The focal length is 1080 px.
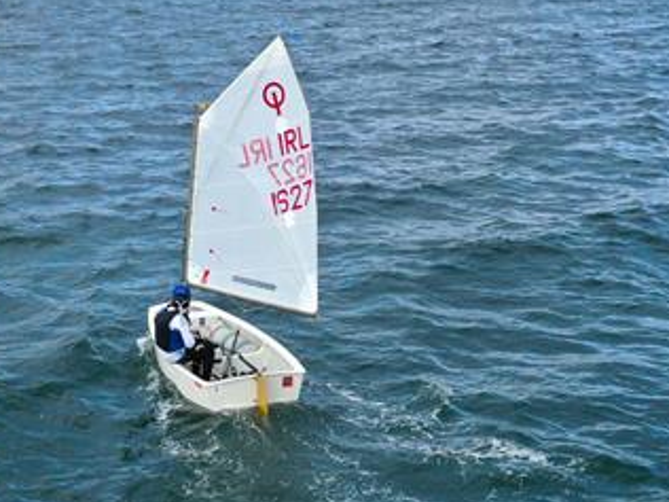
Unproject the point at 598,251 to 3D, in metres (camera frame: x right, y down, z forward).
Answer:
(8.55, -0.06, 36.22)

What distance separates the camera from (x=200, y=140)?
84.4 ft

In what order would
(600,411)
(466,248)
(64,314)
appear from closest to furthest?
1. (600,411)
2. (64,314)
3. (466,248)

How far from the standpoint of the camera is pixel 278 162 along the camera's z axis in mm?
26013

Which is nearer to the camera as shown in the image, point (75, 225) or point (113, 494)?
point (113, 494)

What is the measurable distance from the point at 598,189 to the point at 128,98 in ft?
103

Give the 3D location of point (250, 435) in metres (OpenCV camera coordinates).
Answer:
(-1.88, 4.04, 24.13)

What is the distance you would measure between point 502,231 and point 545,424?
14.0 metres

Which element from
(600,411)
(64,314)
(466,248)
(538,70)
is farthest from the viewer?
(538,70)

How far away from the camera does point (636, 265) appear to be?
115 feet

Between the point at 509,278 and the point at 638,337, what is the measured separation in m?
5.30

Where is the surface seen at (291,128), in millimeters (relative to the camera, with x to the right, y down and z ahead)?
(-1055, -2949, 25679)

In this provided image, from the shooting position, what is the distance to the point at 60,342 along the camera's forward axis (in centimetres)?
2840

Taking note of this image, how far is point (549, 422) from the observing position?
24.9 m

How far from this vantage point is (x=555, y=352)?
28.6 meters

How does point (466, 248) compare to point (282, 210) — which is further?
point (466, 248)

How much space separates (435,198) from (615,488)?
835 inches

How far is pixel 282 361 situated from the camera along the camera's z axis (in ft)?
83.1

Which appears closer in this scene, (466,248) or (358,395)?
(358,395)

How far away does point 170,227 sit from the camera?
38.0 metres

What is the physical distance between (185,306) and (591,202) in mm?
20917

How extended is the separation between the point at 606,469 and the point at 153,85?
5065cm

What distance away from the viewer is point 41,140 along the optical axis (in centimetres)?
5106
